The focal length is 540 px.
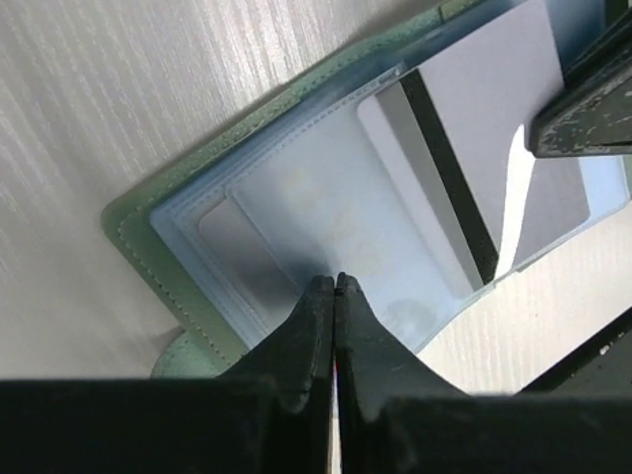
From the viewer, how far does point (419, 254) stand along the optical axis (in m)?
0.164

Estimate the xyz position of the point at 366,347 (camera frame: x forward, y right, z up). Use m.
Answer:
(0.093, 0.009, -0.019)

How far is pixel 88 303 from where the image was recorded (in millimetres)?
133

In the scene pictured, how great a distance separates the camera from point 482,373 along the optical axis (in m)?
0.220

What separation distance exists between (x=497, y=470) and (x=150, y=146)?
113mm

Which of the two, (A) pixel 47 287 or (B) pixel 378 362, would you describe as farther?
(A) pixel 47 287

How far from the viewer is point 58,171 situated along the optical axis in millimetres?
119

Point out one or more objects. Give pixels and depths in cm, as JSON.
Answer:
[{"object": "grey card", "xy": [482, 126], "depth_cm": 14.7}]

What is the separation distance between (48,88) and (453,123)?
0.327 ft

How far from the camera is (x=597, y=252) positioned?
0.748ft

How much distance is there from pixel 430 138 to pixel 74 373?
4.40 inches

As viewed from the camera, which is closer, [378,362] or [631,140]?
[378,362]

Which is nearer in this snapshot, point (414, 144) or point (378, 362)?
point (378, 362)

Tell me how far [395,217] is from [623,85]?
0.069m

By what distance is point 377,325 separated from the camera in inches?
4.13

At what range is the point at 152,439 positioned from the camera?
33mm

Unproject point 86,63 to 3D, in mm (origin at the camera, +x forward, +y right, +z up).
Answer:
(113, -49, 37)

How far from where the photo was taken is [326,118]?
137 mm
